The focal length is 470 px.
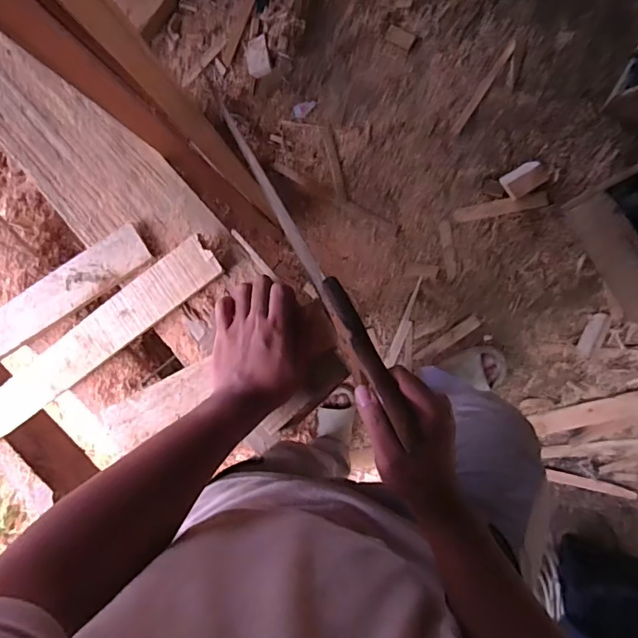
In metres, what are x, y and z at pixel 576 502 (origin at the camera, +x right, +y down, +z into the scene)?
(0.629, 0.450, 1.186)

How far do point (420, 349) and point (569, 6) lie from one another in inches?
37.31

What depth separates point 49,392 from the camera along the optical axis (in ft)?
1.969

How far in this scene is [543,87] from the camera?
3.973ft

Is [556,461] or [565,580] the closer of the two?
[565,580]

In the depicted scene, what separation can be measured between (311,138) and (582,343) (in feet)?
2.871

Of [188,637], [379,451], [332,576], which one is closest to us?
[188,637]

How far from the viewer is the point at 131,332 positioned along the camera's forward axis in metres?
0.565

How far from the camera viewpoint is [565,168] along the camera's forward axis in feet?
3.966

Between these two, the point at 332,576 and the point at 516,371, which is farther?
the point at 516,371

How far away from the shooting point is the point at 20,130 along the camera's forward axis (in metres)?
0.617

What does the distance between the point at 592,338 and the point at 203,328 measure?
40.71 inches

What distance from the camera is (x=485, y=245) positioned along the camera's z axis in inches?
48.01

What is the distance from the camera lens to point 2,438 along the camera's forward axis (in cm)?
62.0

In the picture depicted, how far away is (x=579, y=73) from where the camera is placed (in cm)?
120.3

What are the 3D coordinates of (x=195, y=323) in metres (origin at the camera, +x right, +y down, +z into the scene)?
(-0.149, 0.005, 0.552)

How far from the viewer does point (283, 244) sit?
1.209 meters

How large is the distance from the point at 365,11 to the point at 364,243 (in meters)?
0.621

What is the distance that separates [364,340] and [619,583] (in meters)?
0.879

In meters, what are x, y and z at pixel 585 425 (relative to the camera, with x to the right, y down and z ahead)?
(0.657, 0.262, 1.196)

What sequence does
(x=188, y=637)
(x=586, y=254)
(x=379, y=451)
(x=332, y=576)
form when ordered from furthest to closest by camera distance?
(x=586, y=254) > (x=379, y=451) > (x=332, y=576) > (x=188, y=637)

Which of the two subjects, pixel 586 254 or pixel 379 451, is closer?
pixel 379 451

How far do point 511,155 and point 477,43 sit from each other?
30.8 cm
